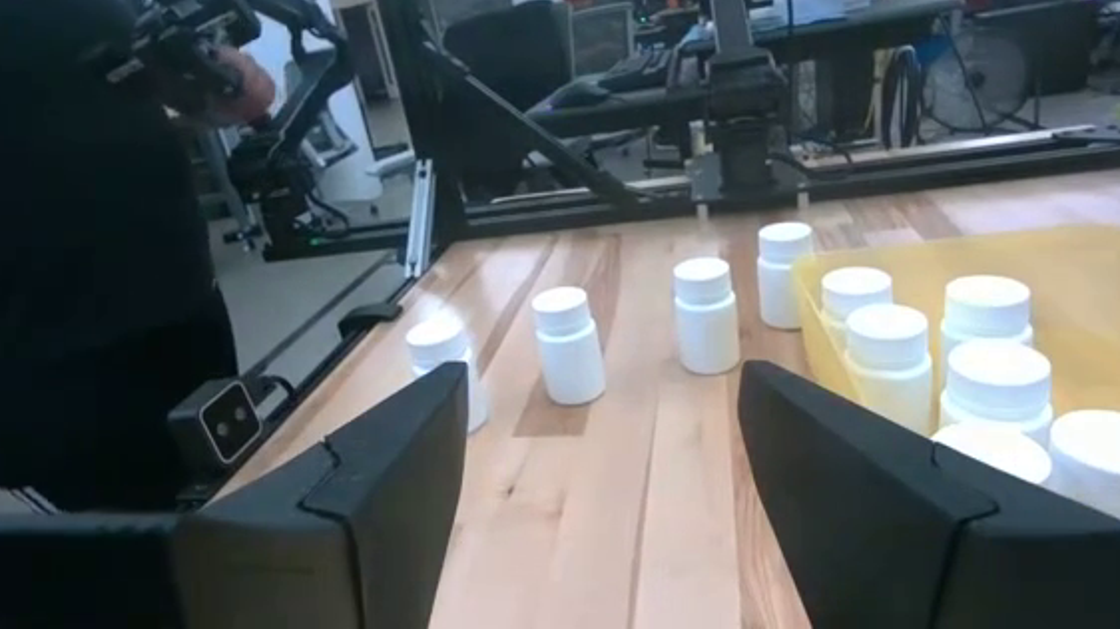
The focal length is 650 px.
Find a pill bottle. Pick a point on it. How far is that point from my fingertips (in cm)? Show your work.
Where the fingertips would meet: at (608, 385), depth ≈ 10.9 cm
Pill bottle: at (885, 357), depth ≈ 31.2 cm
Forward = object depth - fingertip depth = 31.2 - 10.9 = 20.3 cm
Right of the fingertips ≈ 15.4 cm
Down from the fingertips ≈ 2.1 cm
Distance = √(forward² + right² + down²) = √(20.3² + 15.4² + 2.1²) = 25.6 cm
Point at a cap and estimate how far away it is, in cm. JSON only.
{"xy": [1001, 371], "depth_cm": 26.4}
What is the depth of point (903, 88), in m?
1.54
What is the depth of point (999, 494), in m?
0.06
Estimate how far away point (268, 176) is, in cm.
83.8
